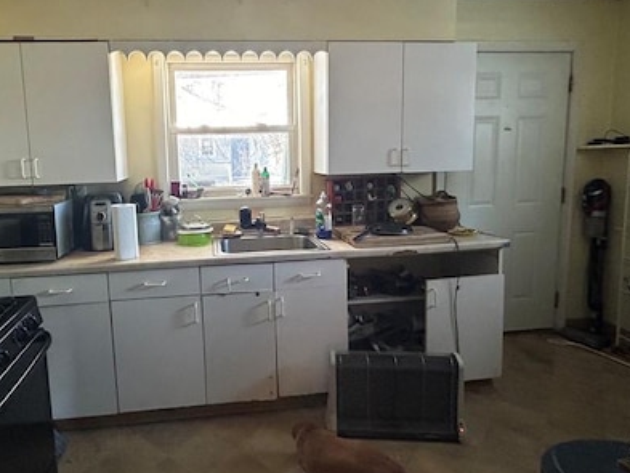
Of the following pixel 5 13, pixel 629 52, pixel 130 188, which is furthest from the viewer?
pixel 629 52

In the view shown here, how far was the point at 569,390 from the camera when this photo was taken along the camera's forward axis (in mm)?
3022

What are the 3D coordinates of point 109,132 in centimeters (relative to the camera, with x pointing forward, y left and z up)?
(228, 114, 58)

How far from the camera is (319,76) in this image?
8.95 feet

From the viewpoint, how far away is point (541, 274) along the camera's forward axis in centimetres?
372

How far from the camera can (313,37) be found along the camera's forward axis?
2.55m

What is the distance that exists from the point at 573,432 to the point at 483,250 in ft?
3.33

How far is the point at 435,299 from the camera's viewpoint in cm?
273

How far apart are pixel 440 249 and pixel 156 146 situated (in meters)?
1.84

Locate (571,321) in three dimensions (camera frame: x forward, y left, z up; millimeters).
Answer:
(3838, -1936, -631)

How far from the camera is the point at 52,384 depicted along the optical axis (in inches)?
87.5

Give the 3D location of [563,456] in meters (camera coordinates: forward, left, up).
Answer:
(1.57, -0.75, -0.67)

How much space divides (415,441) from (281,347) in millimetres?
815

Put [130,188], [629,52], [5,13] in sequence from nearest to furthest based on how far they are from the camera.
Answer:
1. [5,13]
2. [130,188]
3. [629,52]

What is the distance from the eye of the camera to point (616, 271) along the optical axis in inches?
144

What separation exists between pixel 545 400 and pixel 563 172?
1.66m

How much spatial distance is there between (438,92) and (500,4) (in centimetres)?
103

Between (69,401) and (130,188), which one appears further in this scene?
(130,188)

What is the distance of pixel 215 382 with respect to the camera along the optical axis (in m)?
2.46

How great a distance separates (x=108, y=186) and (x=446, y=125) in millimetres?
2154

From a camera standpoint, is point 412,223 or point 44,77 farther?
point 412,223

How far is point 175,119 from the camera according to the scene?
2763 millimetres

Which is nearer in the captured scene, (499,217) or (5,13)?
(5,13)
